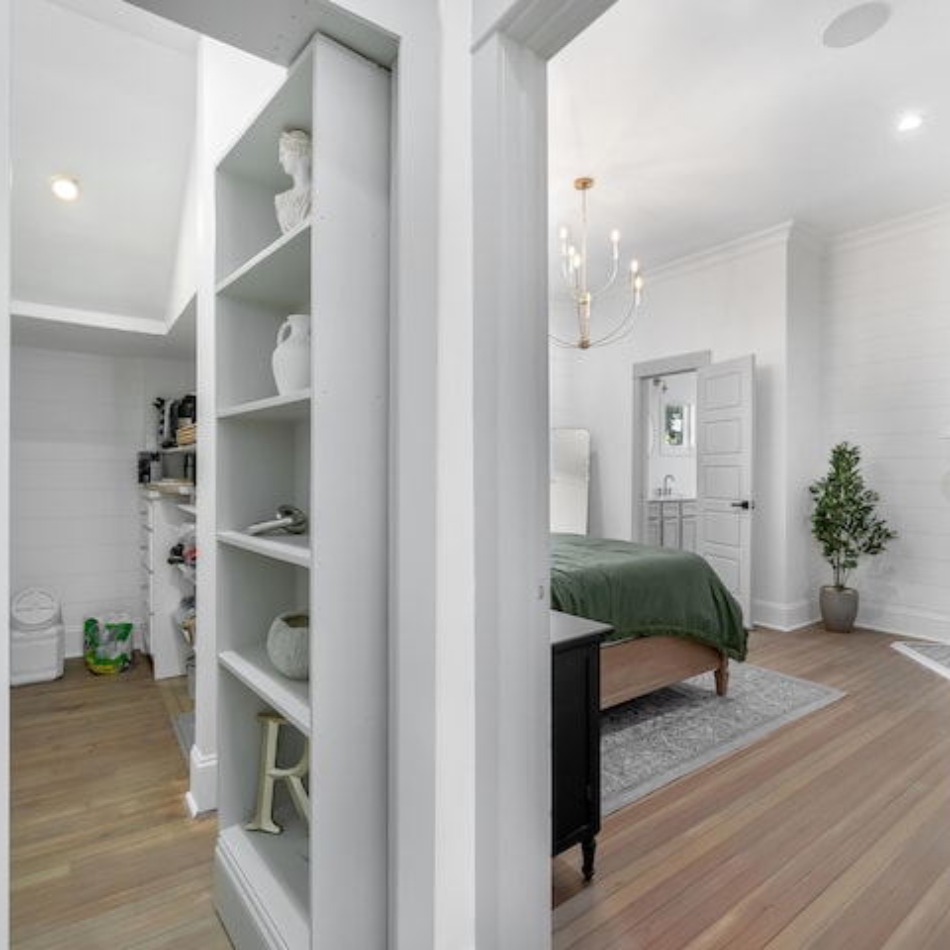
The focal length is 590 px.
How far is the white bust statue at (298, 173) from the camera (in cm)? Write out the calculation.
Edges: (293, 129), (292, 230)
Actual size ≈ 24.5 cm
Size in pixels = sqrt((293 - 292)^2 + (230 - 129)^2) = 101 px
Depth = focal length * actual size / size in pixels = 590 * 24.5 / 101 = 143.1 cm
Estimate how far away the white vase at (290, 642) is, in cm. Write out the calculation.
Edges: (291, 613), (291, 680)
Actual size ≈ 16.5 cm
Size in pixels = 680 - 613 = 67 px
Depth = focal length * actual size / size in pixels = 590 * 16.5 / 67 = 145.3 cm
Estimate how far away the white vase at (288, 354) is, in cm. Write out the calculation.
Edges: (291, 314), (290, 395)
Actual size ≈ 20.2 cm
Size in pixels = sqrt((291 - 290)^2 + (395 - 314)^2) = 81 px
Depth = focal length * actual size / size in pixels = 590 * 20.2 / 81 = 147.1 cm
